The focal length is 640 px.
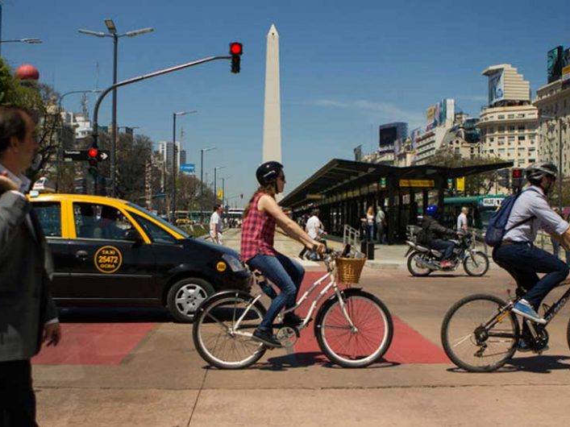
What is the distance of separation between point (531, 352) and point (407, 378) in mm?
1169

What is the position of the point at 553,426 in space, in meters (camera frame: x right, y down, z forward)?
(1.71, 1.36, 4.08)

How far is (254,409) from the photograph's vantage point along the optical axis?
443 centimetres

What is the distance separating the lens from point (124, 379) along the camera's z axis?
5290mm

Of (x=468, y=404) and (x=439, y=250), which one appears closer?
(x=468, y=404)

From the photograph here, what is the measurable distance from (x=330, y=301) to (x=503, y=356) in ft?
5.14

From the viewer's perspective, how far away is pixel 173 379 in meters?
5.29

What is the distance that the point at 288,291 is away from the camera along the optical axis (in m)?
5.40

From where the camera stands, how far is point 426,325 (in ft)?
26.5

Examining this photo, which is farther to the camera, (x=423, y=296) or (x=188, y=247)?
(x=423, y=296)

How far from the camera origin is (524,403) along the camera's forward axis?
15.1ft

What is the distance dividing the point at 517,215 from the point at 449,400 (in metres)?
1.73

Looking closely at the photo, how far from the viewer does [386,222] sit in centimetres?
3548

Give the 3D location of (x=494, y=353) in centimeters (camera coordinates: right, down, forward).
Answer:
(182, 121, 557)

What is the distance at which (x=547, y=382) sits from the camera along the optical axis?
520 centimetres

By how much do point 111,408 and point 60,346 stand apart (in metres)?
2.41

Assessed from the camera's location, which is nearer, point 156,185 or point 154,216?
point 154,216

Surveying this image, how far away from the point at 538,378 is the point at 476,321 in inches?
26.3

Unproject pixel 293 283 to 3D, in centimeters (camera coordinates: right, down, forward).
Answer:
(7, 60, 546)

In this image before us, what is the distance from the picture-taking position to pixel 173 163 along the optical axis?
4846 cm

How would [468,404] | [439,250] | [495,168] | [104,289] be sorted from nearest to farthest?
1. [468,404]
2. [104,289]
3. [439,250]
4. [495,168]

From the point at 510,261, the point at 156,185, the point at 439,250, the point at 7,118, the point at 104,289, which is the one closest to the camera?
the point at 7,118

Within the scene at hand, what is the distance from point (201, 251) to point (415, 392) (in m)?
3.96
